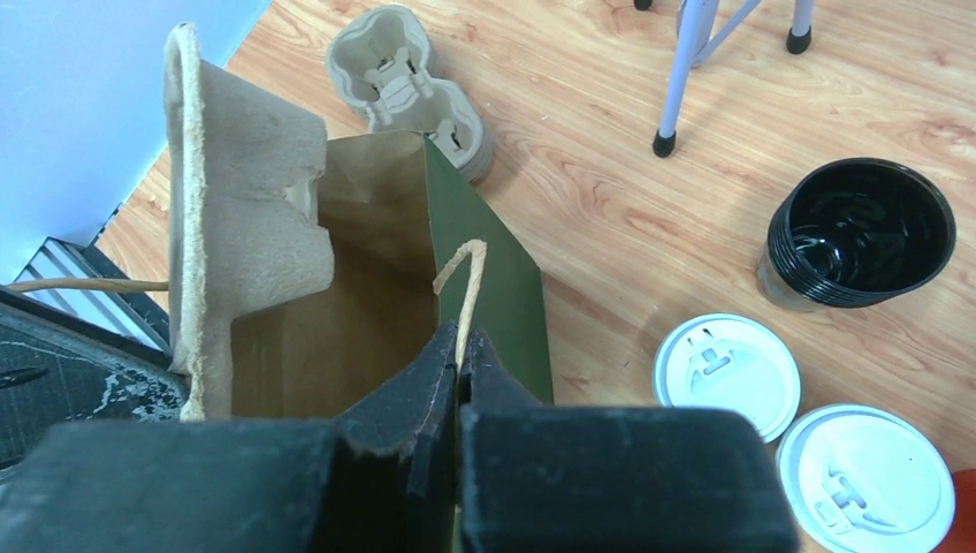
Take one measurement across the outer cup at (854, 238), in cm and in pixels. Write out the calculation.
Real size ≈ 9.3 cm
Edges: (850, 159), (859, 306)
Size in pixels = √((859 - 850)² + (306 - 159)²) = 147 px
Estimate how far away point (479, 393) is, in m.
0.09
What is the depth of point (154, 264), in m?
0.60
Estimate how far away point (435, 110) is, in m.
0.49
